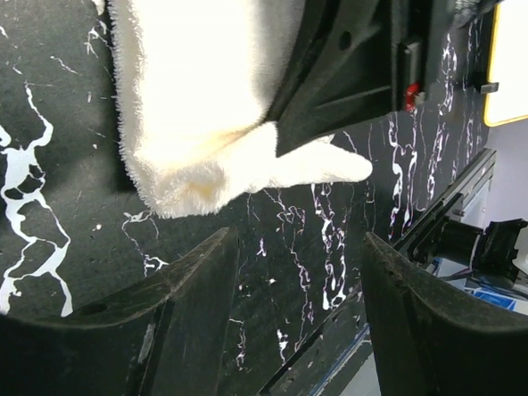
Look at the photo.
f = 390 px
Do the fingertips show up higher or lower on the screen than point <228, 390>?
higher
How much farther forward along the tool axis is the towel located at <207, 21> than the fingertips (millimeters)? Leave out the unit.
108
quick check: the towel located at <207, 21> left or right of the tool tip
left
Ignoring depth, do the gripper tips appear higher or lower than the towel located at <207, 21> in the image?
lower
